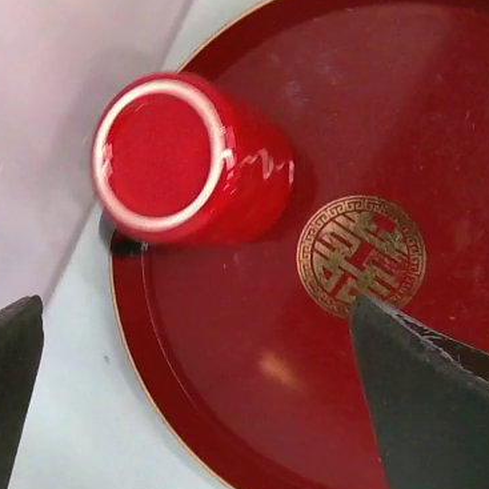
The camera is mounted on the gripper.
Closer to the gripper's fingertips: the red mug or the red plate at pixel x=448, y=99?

The red mug

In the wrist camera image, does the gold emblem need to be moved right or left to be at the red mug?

Left

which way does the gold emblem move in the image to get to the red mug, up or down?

Up

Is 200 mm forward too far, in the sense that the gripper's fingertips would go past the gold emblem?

Yes

